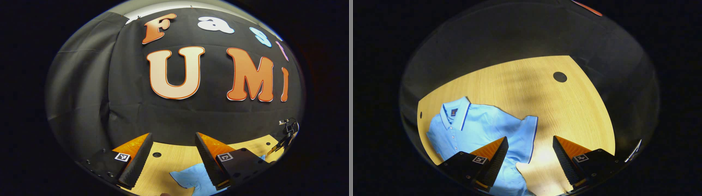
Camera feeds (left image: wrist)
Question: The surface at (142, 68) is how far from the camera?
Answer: 52.1 centimeters

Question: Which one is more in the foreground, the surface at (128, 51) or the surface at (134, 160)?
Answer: The surface at (134, 160)

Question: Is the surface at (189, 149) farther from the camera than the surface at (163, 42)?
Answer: Yes

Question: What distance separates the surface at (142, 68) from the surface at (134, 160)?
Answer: 58.4 centimeters

